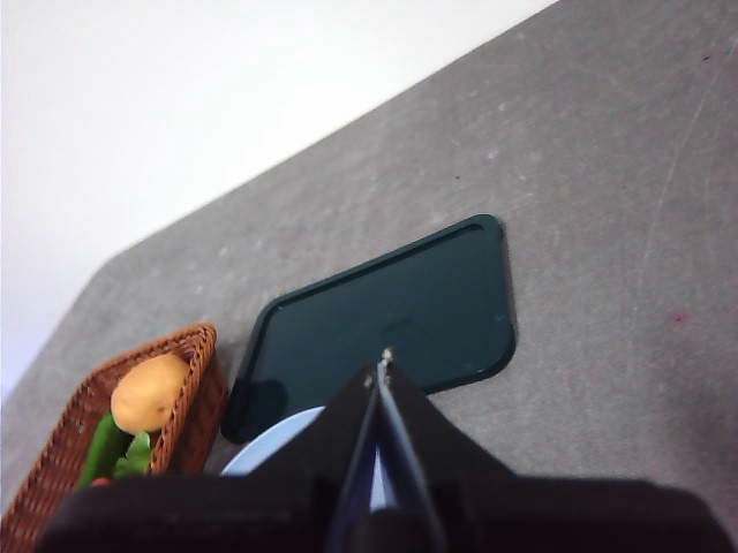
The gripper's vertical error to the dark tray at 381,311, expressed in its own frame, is 114mm down.
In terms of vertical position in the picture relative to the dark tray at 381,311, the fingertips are further down.
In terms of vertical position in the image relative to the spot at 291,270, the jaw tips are further down.
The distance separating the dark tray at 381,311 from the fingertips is 311mm.
